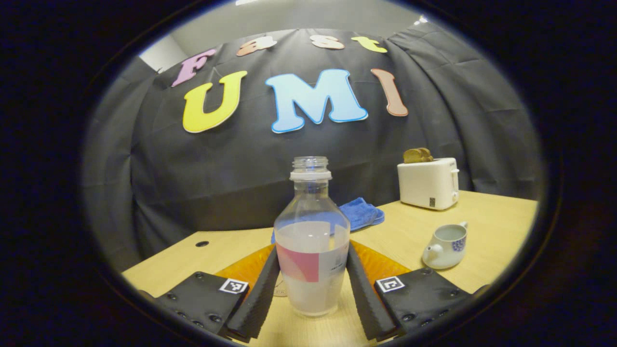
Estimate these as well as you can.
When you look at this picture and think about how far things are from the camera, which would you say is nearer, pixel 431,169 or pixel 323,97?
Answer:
Pixel 431,169
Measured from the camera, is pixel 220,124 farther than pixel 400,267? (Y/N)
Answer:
Y
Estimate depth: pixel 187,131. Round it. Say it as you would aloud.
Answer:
Fifty-two centimetres
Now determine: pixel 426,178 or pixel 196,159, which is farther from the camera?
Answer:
Pixel 196,159
